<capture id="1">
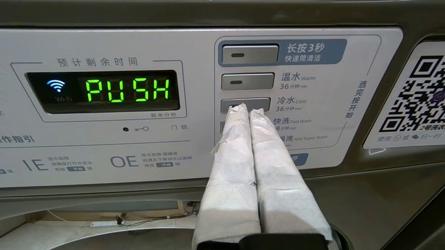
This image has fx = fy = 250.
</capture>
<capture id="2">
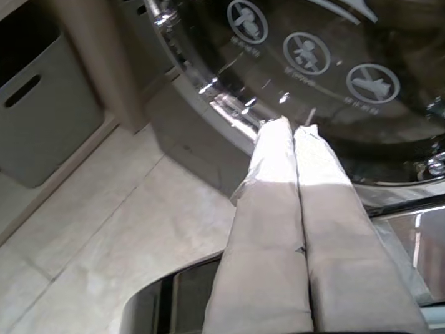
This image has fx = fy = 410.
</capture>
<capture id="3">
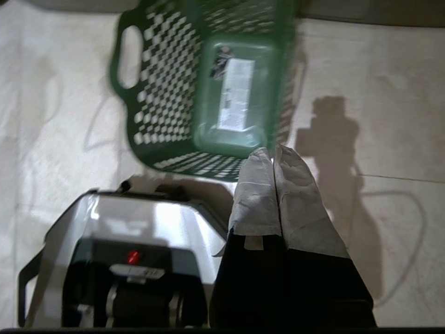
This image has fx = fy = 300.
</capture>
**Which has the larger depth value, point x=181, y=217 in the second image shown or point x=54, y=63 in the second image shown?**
point x=181, y=217 in the second image shown

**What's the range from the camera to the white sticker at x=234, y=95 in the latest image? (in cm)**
80.8

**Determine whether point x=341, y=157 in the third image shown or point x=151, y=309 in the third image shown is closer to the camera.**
point x=151, y=309 in the third image shown

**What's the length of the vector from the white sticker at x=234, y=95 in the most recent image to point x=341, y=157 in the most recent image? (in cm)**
32.7

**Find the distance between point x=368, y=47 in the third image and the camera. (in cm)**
73.4

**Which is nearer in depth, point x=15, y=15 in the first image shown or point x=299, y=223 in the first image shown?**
point x=299, y=223 in the first image shown

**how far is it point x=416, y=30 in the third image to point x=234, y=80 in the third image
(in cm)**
47.5

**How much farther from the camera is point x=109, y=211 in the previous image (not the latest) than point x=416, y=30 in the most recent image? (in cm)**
28.8

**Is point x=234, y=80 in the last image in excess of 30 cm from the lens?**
yes

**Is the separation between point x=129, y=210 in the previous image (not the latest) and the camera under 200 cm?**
yes

